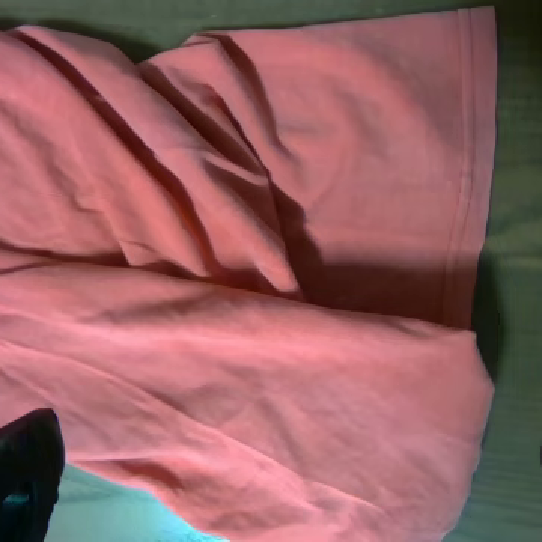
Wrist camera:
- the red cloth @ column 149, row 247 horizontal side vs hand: Left.
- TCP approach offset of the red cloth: 200 millimetres.
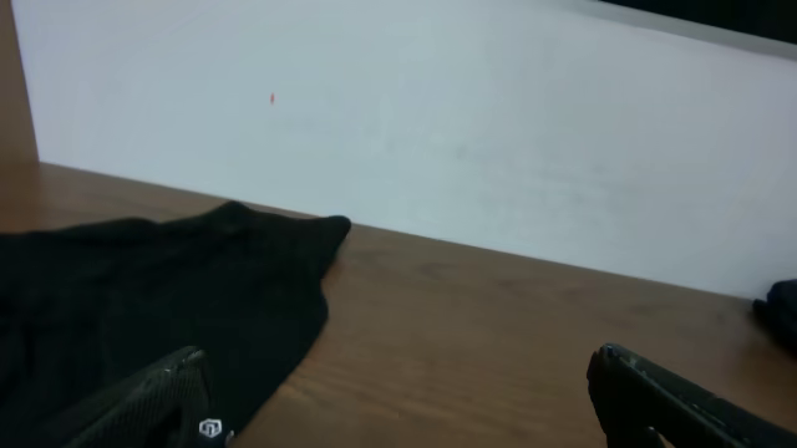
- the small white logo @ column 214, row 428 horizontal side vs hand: Left.
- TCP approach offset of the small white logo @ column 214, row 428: 115 millimetres.
